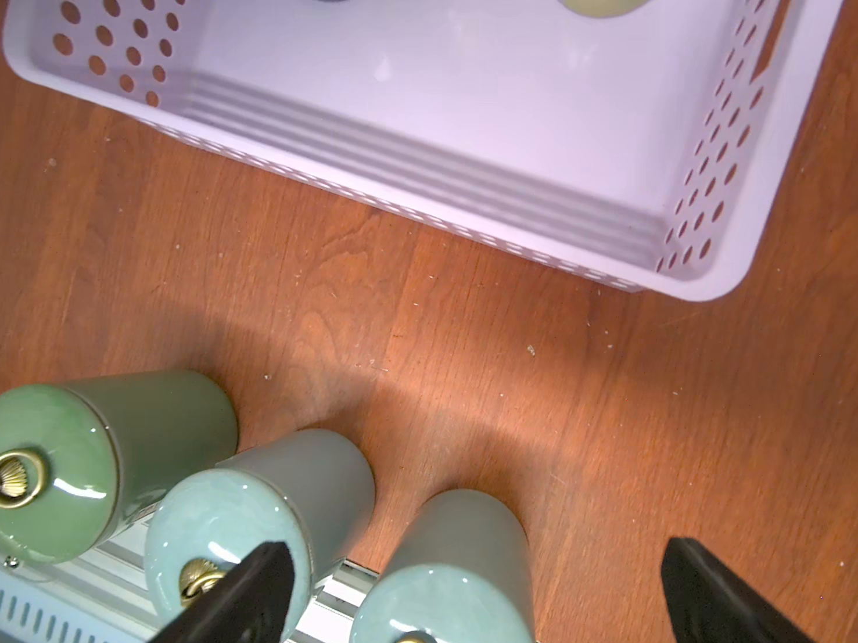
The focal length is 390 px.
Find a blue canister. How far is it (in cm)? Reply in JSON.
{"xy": [290, 492], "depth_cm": 17.4}
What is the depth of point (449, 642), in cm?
14.8
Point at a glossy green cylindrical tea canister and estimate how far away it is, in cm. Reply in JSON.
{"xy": [77, 453], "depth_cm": 17.1}
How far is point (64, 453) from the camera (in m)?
0.17
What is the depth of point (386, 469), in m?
0.25
